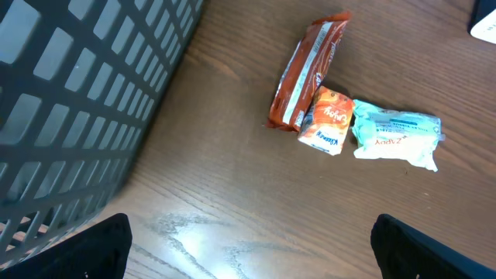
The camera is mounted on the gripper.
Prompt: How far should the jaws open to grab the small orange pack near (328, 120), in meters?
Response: roughly 0.053m

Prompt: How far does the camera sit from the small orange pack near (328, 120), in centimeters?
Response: roughly 30.5cm

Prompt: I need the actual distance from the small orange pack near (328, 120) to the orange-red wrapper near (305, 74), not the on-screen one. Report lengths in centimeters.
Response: roughly 6.4cm

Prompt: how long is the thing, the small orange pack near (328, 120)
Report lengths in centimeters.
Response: roughly 7.4cm

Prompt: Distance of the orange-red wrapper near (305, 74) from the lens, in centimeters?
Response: roughly 31.1cm

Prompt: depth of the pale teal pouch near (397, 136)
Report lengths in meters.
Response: roughly 0.300m

